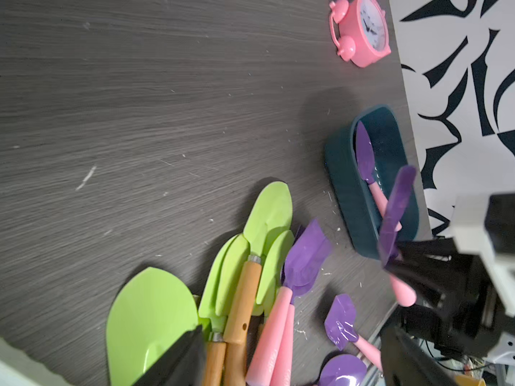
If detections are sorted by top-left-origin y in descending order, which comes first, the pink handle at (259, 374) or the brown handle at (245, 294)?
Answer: The pink handle.
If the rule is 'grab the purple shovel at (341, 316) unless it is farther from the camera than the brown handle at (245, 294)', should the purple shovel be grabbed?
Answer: No.
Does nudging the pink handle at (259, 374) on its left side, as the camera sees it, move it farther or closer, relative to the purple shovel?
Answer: Closer.
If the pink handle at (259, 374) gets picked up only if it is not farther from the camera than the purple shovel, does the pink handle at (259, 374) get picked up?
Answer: Yes.
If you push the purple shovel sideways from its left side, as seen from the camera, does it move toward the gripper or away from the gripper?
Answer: Away from the gripper.
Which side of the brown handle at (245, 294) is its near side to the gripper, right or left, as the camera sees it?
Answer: Right.
